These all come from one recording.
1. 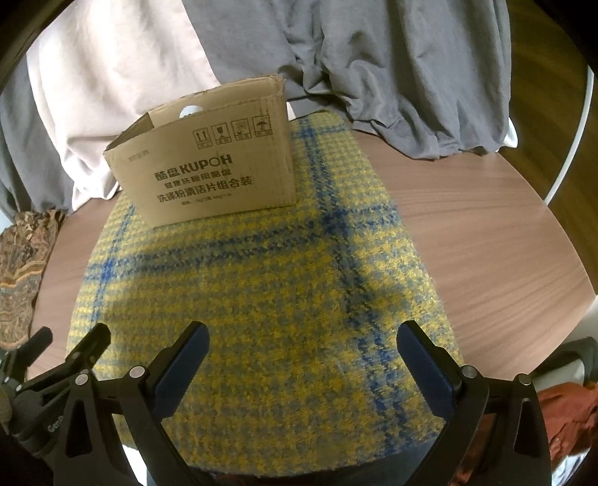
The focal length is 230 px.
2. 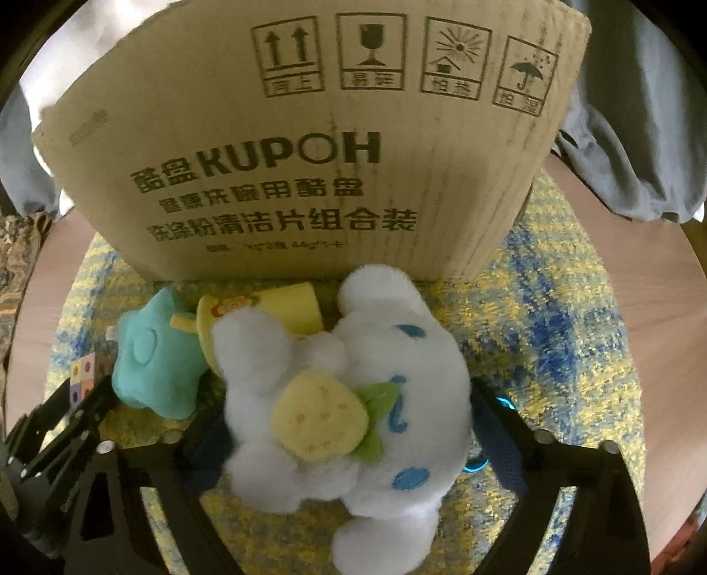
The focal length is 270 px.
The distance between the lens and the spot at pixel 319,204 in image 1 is 29.9 cm.
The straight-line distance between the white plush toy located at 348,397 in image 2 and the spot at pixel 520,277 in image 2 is 14.3 cm.
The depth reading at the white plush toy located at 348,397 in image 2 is 7.3 cm.
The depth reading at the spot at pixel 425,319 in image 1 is 19.7 cm.
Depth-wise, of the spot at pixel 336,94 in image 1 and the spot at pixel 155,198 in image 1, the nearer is the spot at pixel 155,198 in image 1.
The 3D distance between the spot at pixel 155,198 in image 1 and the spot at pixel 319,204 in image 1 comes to 22.4 cm.
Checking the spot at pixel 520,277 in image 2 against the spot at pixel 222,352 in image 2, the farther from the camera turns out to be the spot at pixel 520,277 in image 2.
